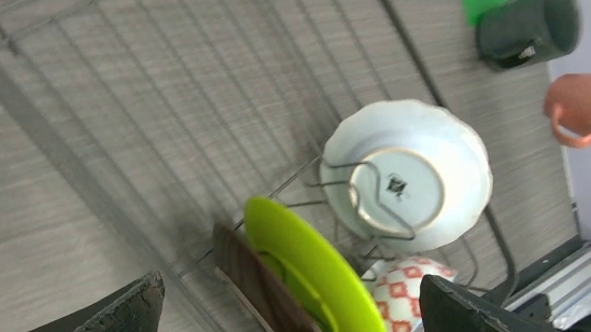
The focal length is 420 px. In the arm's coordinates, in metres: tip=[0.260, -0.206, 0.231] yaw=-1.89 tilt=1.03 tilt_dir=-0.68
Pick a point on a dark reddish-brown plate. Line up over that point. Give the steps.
Dark reddish-brown plate: at (263, 292)
Where the gripper would land: (159, 266)
Gap right in the image ≈ 0.035 m
Gap up in the image ≈ -0.013 m
Image right, in the arm's axes = (cos(yaw), sin(yaw)) = (cos(-1.89), sin(-1.89)) = (-0.314, -0.949)
Image up, in the arm's axes = (-sin(yaw), cos(yaw)) = (0.949, -0.314)
Move = gap right · image right + gap up · image up = 0.035 · (-0.314, -0.949) + (-0.013) · (0.949, -0.314) = (-0.023, -0.029) m
Target = tip + move = (0.260, -0.206) + (-0.023, -0.029) = (0.237, -0.235) m
Length of the move = √((-0.023)² + (-0.029)²) = 0.037 m
Lined up to begin with (within 0.02 m)? 0.037 ≥ 0.02, so no
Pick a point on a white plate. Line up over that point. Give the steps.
White plate: at (427, 156)
Where the gripper would land: (159, 266)
Gap right in the image ≈ 0.180 m
Gap up in the image ≈ 0.086 m
Image right, in the arm's axes = (cos(yaw), sin(yaw)) = (cos(-1.89), sin(-1.89)) = (-0.314, -0.949)
Image up, in the arm's axes = (-sin(yaw), cos(yaw)) = (0.949, -0.314)
Move = gap right · image right + gap up · image up = 0.180 · (-0.314, -0.949) + 0.086 · (0.949, -0.314) = (0.025, -0.198) m
Target = tip + move = (0.260, -0.206) + (0.025, -0.198) = (0.285, -0.404) m
Length of the move = √(0.025² + (-0.198)²) = 0.200 m
Lined up to begin with (within 0.02 m)? 0.200 ≥ 0.02, so no
